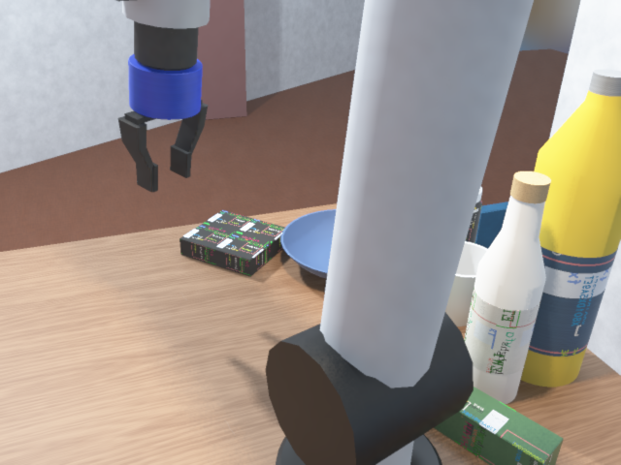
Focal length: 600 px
the box @ column 233, row 242 to the bottle @ column 577, row 231 dist (mm) ... 441
camera depth of the box @ column 233, row 242 (mm) ... 807
point column 506, row 7 z-depth (mm) ... 260
further back: the bottle @ column 577, row 231 or point column 426, row 175 ... bottle @ column 577, row 231
farther target (point column 559, row 114, point column 490, row 227) ... point column 490, row 227
estimated 3D distance, point column 506, row 7 to point column 559, row 114 (mm) ... 903
point column 543, row 191 distance from viewpoint (mm) ... 496
which farther point column 496, row 449 vs point column 445, row 43 ... point column 496, row 449
